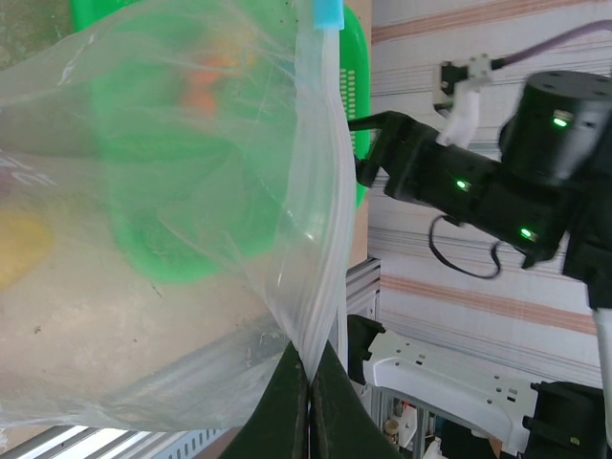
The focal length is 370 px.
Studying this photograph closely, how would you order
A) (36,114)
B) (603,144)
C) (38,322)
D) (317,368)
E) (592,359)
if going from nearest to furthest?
(317,368) → (603,144) → (36,114) → (38,322) → (592,359)

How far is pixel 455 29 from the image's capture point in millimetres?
668

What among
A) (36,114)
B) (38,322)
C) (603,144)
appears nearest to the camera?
(603,144)

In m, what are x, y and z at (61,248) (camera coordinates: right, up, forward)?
(-0.195, -0.017, 0.300)

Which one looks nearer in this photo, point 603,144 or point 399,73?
point 603,144

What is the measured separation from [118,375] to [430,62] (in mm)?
712

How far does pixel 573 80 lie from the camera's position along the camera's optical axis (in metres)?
0.240

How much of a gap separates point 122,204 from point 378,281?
0.642 m

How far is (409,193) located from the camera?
323 millimetres

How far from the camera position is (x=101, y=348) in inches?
13.13

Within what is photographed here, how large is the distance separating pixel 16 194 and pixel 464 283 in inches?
28.57

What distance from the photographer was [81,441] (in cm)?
35.7

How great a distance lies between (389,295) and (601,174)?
2.103 ft

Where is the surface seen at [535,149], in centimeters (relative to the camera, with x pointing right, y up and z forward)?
(15.5, 5.2, 24.6)

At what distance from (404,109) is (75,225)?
64.1 cm

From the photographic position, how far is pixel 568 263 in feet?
0.853

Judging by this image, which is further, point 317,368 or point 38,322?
point 38,322

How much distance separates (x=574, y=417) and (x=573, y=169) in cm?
26.0

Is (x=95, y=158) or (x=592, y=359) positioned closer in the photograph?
(x=95, y=158)

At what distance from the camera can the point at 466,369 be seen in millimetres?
451

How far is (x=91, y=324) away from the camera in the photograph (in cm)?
32.5

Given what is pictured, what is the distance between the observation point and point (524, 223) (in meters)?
0.270

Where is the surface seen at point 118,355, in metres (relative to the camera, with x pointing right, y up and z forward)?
(-0.171, -0.119, 0.344)
